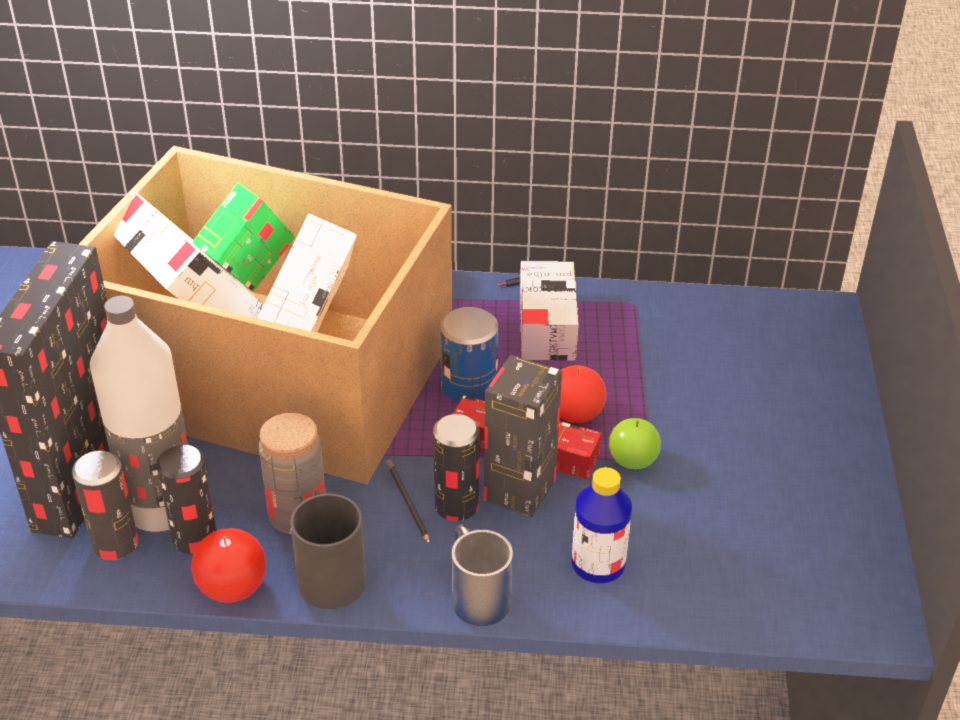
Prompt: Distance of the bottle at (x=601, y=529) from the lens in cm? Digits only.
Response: 153

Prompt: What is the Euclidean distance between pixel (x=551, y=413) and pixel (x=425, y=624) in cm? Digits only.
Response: 28

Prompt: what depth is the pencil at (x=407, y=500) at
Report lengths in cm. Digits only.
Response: 168

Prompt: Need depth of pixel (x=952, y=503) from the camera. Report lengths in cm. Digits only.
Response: 147

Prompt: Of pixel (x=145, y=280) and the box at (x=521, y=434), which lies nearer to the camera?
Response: box at (x=521, y=434)

